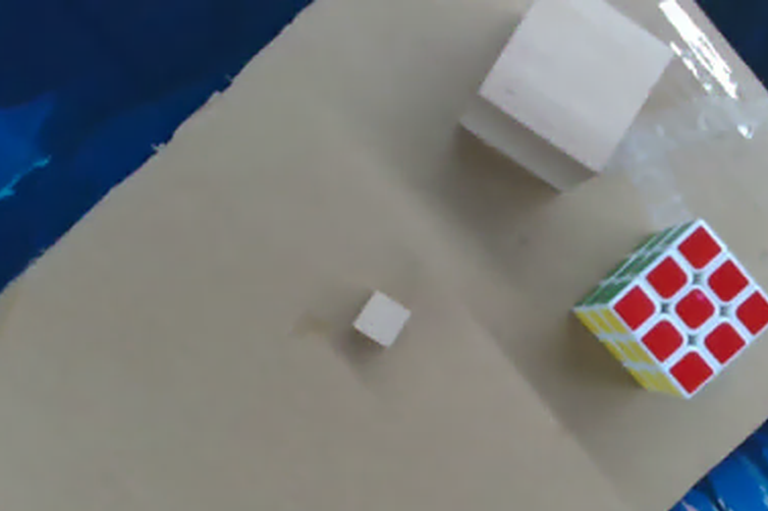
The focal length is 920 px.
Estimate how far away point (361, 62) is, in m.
0.43
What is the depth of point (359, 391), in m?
0.44
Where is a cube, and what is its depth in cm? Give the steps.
Pixel: (677, 312)
Endpoints: (630, 257), (728, 366)
Size in the image = √((728 − 630)² + (366 − 257)²) = 147 px
Real size ≈ 6.5 cm
Distance from the camera = focal length × real size / size in the image = 920 × 6.5 / 147 = 40.7 cm
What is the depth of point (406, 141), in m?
0.43
